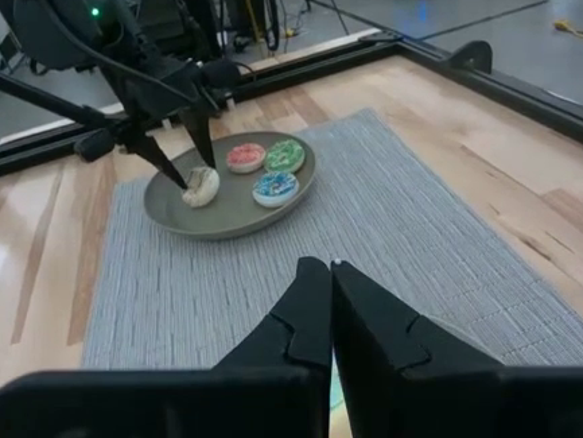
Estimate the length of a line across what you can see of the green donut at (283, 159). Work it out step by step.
Real size ≈ 4.7 cm
Opposite edges: (265, 155), (304, 155)
Size in the image = 304 − 265 = 39 px
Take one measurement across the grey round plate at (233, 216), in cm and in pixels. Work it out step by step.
Real size ≈ 19.0 cm
Opposite edges: (159, 224), (311, 148)
Size in the image = √((311 − 159)² + (224 − 148)²) = 170 px
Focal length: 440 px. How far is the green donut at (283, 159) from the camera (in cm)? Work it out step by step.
Distance = focal length × real size ÷ size in the image = 440 × 4.7 ÷ 39 = 53.0 cm
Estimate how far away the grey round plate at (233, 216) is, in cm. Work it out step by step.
Distance = focal length × real size ÷ size in the image = 440 × 19.0 ÷ 170 = 49.2 cm
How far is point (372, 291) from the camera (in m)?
0.086
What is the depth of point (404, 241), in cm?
38.9
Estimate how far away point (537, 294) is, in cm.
31.9
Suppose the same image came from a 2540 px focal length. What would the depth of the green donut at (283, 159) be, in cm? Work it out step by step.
Distance = focal length × real size ÷ size in the image = 2540 × 4.7 ÷ 39 = 306.1 cm
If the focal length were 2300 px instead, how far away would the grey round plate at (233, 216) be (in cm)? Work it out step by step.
Distance = focal length × real size ÷ size in the image = 2300 × 19.0 ÷ 170 = 257.1 cm
